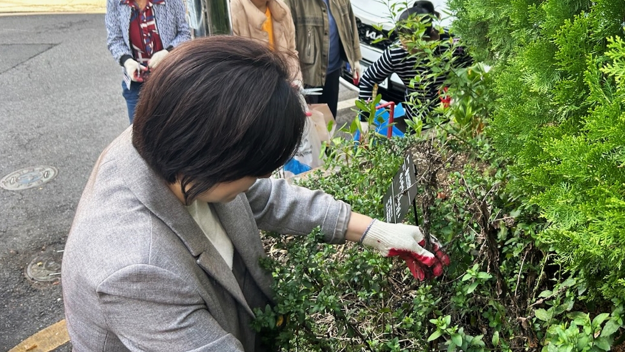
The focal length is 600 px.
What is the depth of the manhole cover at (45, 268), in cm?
390.0
